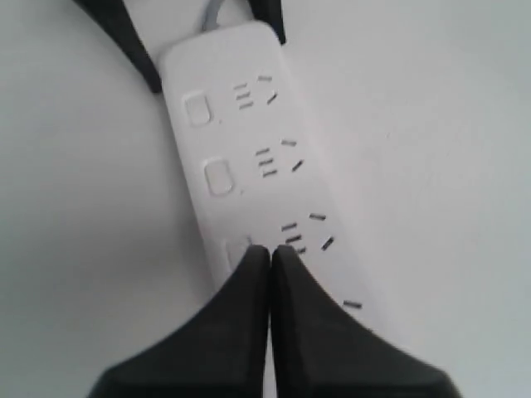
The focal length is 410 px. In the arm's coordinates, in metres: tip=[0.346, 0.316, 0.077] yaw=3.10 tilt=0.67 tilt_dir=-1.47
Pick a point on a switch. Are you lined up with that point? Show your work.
Switch: pixel (197, 109)
Going straight down, the gripper lands at: (282, 303)
Offset right in the picture ≈ -0.044 m
Offset up in the picture ≈ 0.097 m
Picture right, in the arm's axes = (cos(yaw), sin(yaw)) = (cos(3.10), sin(3.10)) = (-0.999, 0.042)
Picture up, in the arm's axes = (-sin(yaw), cos(yaw)) = (-0.042, -0.999)
Move = offset right * picture right + offset up * picture up = -0.044 * (-0.999, 0.042) + 0.097 * (-0.042, -0.999) = (0.040, -0.099) m
New position = tip + move = (0.346, 0.316) + (0.040, -0.099) = (0.386, 0.217) m
Distance to move = sqrt(0.040^2 + (-0.099)^2) = 0.107 m
Lined up (within 0.02 m)? 0.107 >= 0.02, so no
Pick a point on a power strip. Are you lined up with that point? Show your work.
Power strip: pixel (257, 184)
Going straight down, the gripper lands at: (282, 303)
Offset right in the picture ≈ -0.011 m
Offset up in the picture ≈ 0.056 m
Picture right, in the arm's axes = (cos(yaw), sin(yaw)) = (cos(3.10), sin(3.10)) = (-0.999, 0.042)
Picture up, in the arm's axes = (-sin(yaw), cos(yaw)) = (-0.042, -0.999)
Move = offset right * picture right + offset up * picture up = -0.011 * (-0.999, 0.042) + 0.056 * (-0.042, -0.999) = (0.009, -0.056) m
New position = tip + move = (0.346, 0.316) + (0.009, -0.056) = (0.355, 0.260) m
Distance to move = sqrt(0.009^2 + (-0.056)^2) = 0.057 m
Lined up (within 0.02 m)? 0.057 >= 0.02, so no
